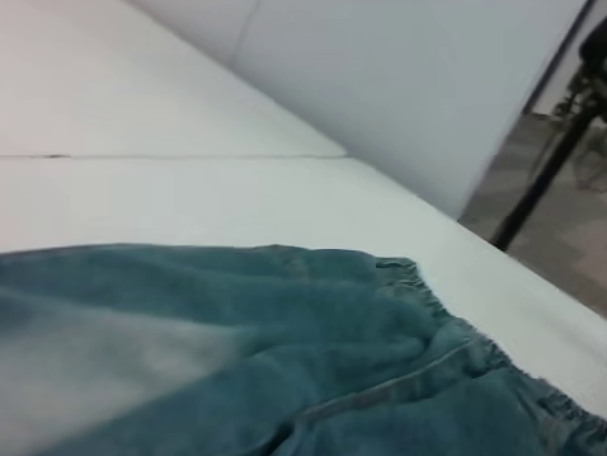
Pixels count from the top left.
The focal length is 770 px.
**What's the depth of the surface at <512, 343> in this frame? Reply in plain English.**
The distance from the camera to the surface at <512, 343> comes out to 64.6 centimeters.

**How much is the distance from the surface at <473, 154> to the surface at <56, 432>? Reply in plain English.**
The real-world distance between the surface at <473, 154> and the surface at <56, 432> is approximately 72.9 centimeters.

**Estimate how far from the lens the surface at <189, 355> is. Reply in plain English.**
The surface at <189, 355> has a depth from the camera of 40.7 centimeters.

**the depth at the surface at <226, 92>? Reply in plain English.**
The scene depth at the surface at <226, 92> is 97.8 centimeters.

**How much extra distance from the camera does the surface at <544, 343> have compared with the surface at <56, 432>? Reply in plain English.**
Taking the surface at <56, 432> as the reference, the surface at <544, 343> is farther away by 35.5 centimeters.

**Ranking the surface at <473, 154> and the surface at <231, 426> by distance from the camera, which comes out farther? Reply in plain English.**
Of the surface at <473, 154> and the surface at <231, 426>, the one farther from the camera is the surface at <473, 154>.

